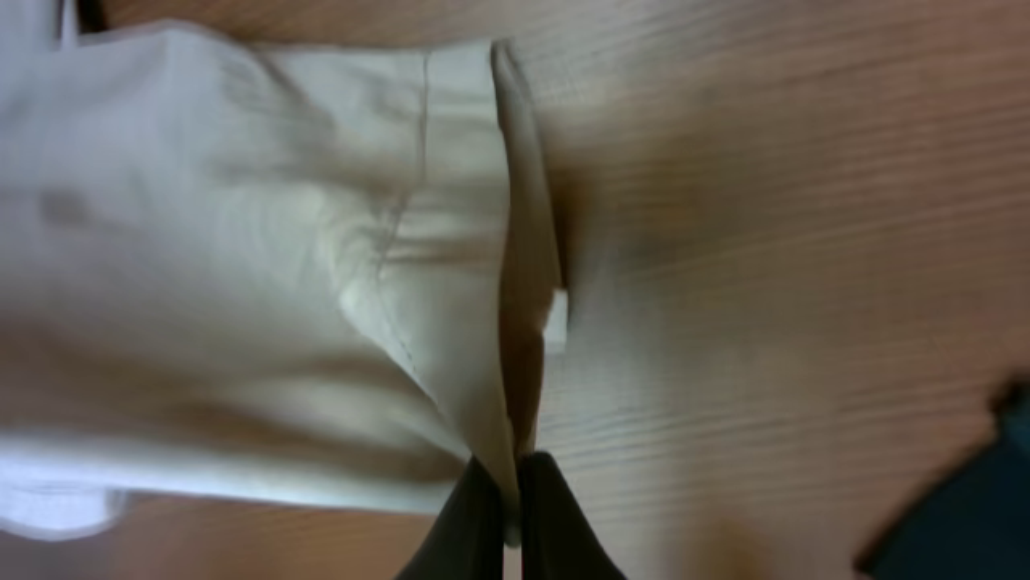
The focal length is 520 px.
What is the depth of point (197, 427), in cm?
28.5
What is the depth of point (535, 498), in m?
0.07
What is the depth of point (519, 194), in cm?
23.3
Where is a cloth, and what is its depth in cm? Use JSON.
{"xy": [255, 190], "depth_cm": 24.9}
